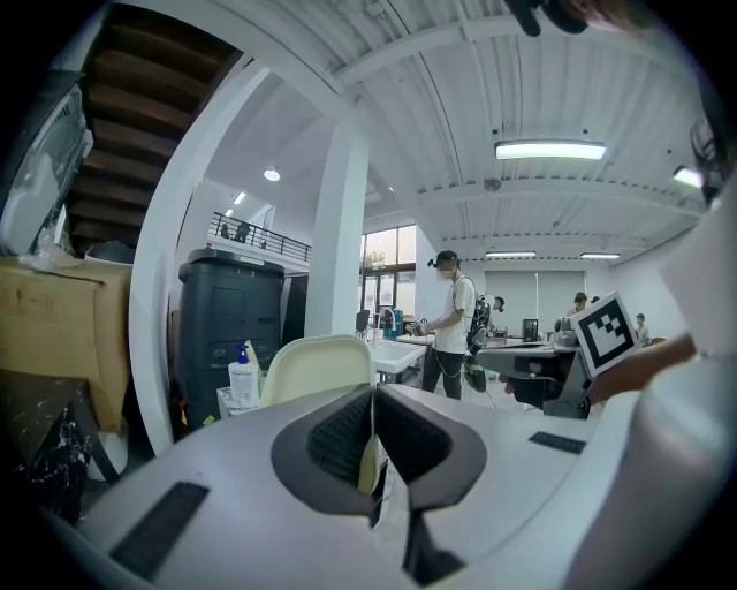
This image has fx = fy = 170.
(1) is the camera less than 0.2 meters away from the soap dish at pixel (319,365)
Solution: yes
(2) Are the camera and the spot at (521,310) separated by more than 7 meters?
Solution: no
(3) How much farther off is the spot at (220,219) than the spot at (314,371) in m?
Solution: 4.063 meters
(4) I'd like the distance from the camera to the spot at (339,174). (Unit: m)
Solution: 1.006 meters
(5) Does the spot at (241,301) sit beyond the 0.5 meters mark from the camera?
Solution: yes
